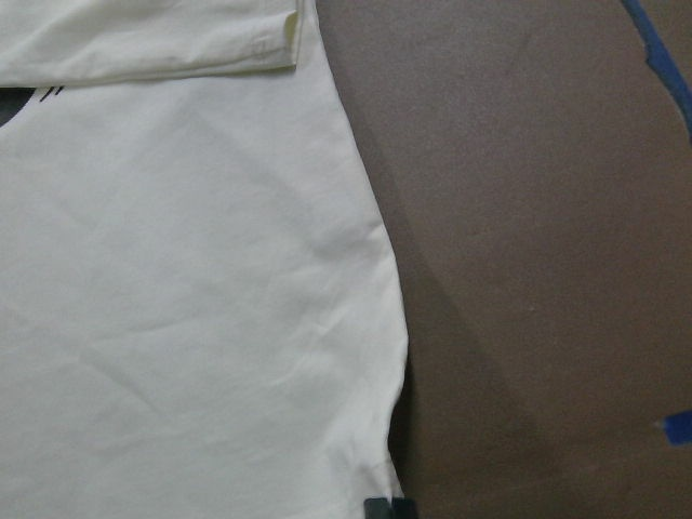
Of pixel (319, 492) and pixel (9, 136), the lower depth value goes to pixel (319, 492).
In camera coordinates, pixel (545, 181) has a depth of 21.1 centimeters.
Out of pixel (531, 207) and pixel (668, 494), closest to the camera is pixel (668, 494).
